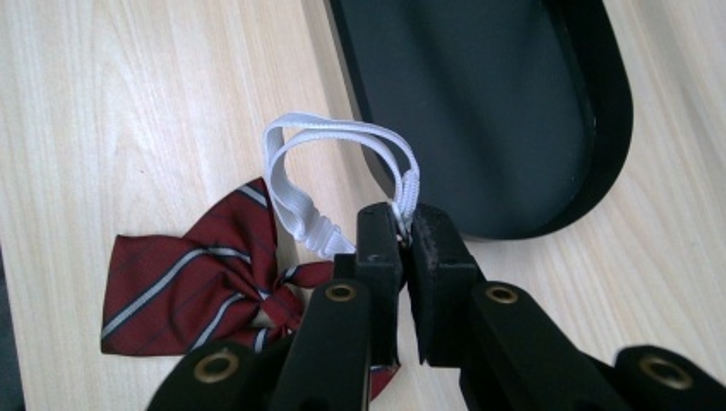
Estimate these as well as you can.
point (151, 206) depth estimate ... 20.5 cm
point (151, 206) ↔ point (509, 160) distance ... 21.0 cm
point (226, 84) depth value ... 21.9 cm
point (560, 35) range from camera ... 24.2 cm
distance from point (348, 43) to point (226, 84) ... 7.7 cm
lens-to-point (348, 43) distance ... 22.8 cm
lens-to-point (55, 307) distance ... 19.3 cm
point (55, 307)–point (560, 35) distance ... 33.7 cm
